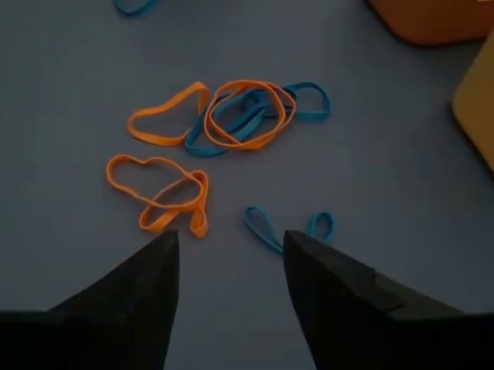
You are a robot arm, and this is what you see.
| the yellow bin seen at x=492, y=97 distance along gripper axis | 137 mm. |
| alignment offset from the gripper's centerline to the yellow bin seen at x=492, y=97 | Right: 186 mm and up: 34 mm. |
